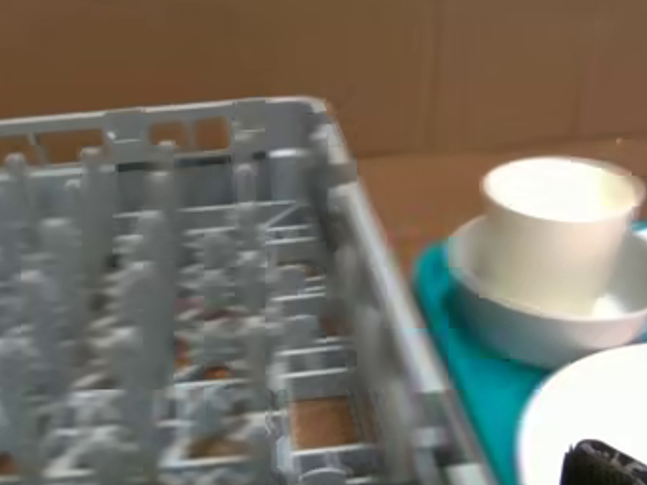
How far does pixel (525,327) lie from the point of view of this shot? Roughly is fine.

around 0.33 meters

is pixel (203,365) further away than 0.55 meters from cam

no

Range to pixel (214,209)? Roughly is fine.

around 0.50 meters

